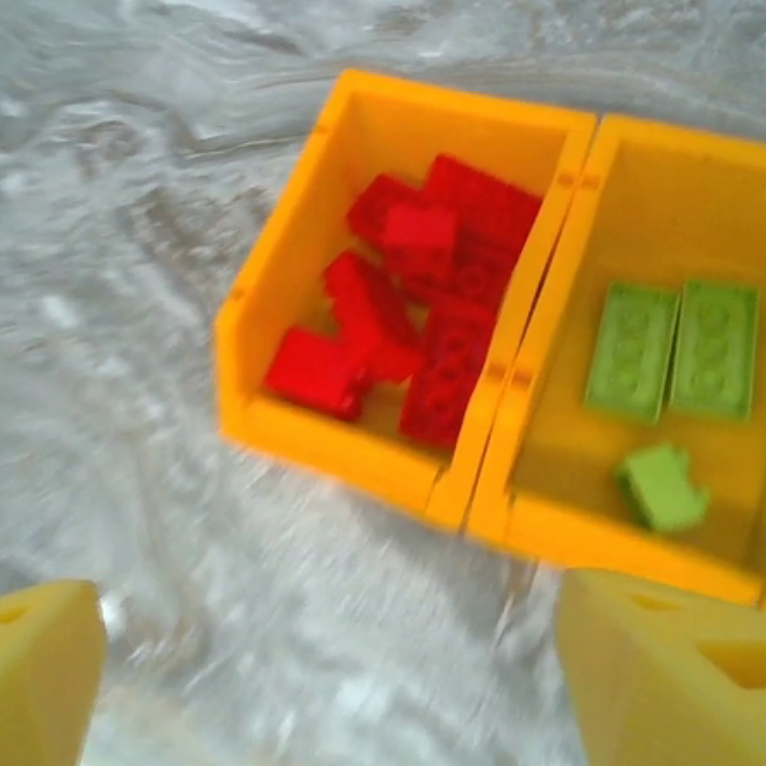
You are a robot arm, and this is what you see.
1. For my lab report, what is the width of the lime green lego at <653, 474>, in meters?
0.023
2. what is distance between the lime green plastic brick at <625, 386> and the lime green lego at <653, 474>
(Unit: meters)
0.050
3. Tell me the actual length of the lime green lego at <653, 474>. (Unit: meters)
0.033
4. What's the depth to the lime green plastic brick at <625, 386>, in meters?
0.303
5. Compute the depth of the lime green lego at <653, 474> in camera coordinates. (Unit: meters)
0.267
